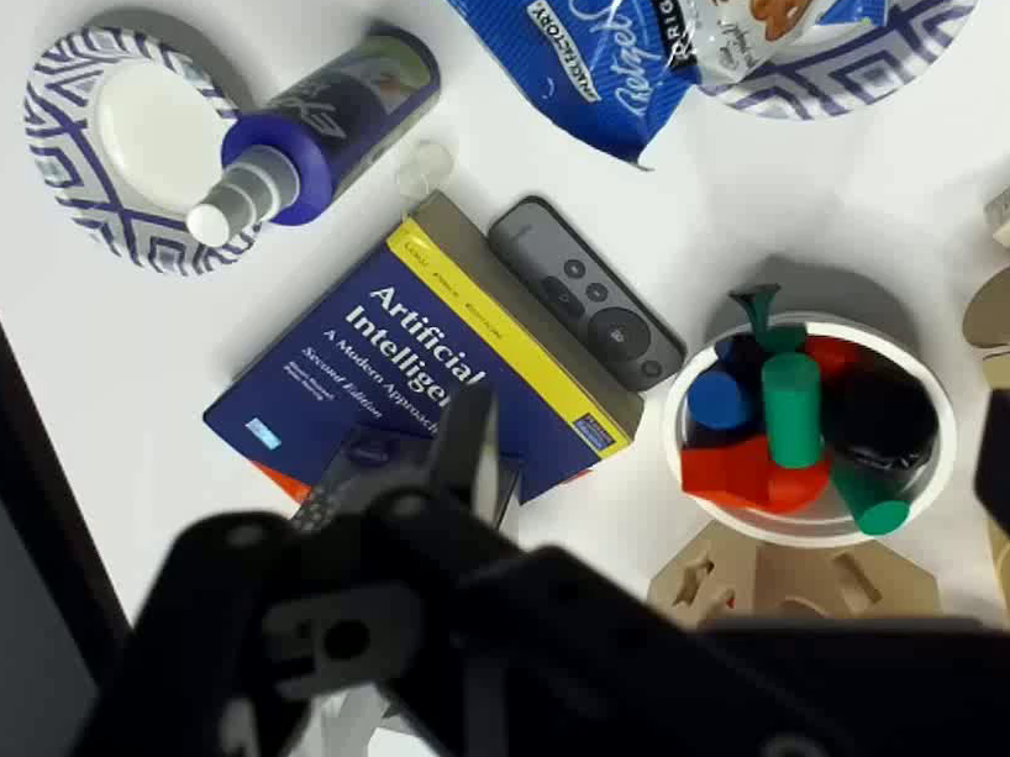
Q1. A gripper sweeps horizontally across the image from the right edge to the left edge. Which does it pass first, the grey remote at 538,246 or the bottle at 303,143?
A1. The grey remote

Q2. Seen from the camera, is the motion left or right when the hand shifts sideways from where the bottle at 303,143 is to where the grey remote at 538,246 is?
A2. Right

